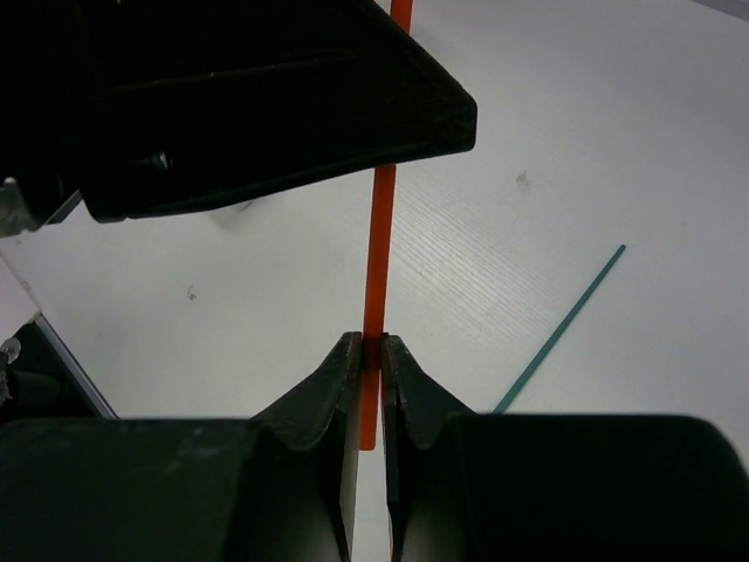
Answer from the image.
(1) If a person described the teal stick near (563, 327) as being to the left of the orange stick near (383, 193) here, did they make an error?
Solution: yes
(2) If the camera were focused on the teal stick near (563, 327), would switching to the orange stick near (383, 193) mean focusing nearer?
Solution: yes
(3) Relative to the gripper in the camera image, which side does the teal stick near (563, 327) occupy, left or right?
Solution: right
(4) If you index the photo as a matrix with rows counted from the top, does the orange stick near (383, 193) sit in a later row than the teal stick near (563, 327)?
Solution: no
